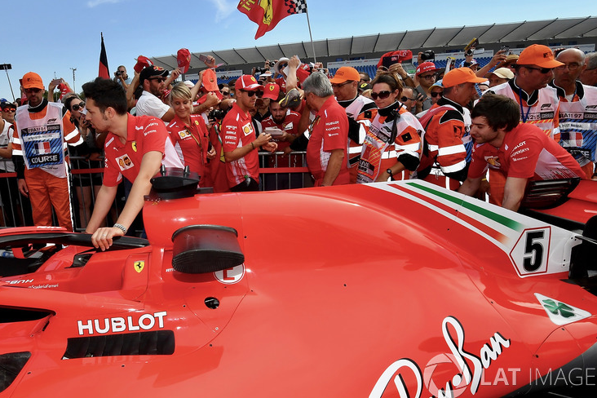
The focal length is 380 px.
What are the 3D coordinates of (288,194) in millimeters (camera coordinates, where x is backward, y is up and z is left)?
(-2113, 25, 57)

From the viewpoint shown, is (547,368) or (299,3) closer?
(547,368)

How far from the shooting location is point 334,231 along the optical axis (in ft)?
6.44

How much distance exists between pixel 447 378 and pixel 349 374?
1.47ft

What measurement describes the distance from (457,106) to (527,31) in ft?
91.1

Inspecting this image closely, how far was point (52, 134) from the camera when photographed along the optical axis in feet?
16.0

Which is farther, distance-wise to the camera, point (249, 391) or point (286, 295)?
point (286, 295)

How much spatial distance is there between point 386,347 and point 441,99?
9.19 ft

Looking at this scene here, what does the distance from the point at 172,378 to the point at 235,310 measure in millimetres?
365

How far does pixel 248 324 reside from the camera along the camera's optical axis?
167 cm

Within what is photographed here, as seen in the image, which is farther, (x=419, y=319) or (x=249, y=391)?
(x=419, y=319)

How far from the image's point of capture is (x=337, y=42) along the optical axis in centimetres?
2664

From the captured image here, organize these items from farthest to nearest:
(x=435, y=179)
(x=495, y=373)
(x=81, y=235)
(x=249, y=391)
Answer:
(x=435, y=179), (x=81, y=235), (x=495, y=373), (x=249, y=391)

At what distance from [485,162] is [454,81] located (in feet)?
2.83

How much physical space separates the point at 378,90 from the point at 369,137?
46 centimetres

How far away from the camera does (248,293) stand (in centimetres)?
178

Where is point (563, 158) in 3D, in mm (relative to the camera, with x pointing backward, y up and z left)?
(-2721, 286, -1877)

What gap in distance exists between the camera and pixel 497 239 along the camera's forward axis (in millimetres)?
2076

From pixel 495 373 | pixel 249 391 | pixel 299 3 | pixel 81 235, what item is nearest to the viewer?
pixel 249 391

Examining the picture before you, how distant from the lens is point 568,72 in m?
4.23

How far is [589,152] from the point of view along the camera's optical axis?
4.47 m

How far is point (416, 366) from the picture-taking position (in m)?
1.64

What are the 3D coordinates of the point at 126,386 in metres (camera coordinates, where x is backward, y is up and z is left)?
(-1.42, -0.70, 0.64)
